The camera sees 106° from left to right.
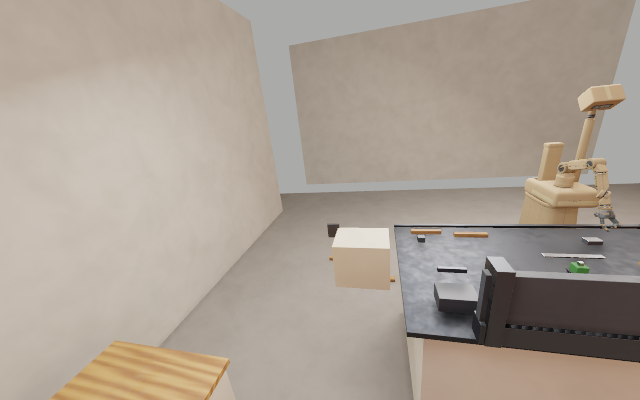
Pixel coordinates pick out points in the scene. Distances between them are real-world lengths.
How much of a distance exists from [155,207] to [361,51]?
5067 millimetres

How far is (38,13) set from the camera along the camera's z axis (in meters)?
1.456

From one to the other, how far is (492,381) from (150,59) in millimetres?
3300

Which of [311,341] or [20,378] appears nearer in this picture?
[20,378]

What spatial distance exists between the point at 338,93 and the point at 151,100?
4279mm

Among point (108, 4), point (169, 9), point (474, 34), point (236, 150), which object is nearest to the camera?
point (108, 4)

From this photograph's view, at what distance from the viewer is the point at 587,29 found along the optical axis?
4.346 m

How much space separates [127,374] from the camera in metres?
1.182

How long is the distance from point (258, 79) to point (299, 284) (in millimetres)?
3378

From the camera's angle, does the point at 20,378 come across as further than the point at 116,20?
No

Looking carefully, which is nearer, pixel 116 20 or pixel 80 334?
pixel 80 334

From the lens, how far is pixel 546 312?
921mm

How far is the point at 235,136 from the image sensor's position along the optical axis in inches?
134.44

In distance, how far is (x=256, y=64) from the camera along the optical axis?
4044mm

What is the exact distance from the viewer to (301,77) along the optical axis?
5693mm

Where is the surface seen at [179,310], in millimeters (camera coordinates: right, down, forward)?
(-1399, 1100, 2417)

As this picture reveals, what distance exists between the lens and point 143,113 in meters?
2.090

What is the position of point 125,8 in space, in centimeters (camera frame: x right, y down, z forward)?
(-157.0, -154.5, 195.9)

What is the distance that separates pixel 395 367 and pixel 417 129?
16.372 feet

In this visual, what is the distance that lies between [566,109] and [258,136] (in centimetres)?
601.1

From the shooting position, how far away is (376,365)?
182.4 cm

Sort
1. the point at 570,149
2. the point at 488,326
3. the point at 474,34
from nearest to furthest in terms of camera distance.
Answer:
the point at 488,326 → the point at 474,34 → the point at 570,149

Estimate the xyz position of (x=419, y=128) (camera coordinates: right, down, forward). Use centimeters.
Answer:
(226.4, -162.7, 552.3)
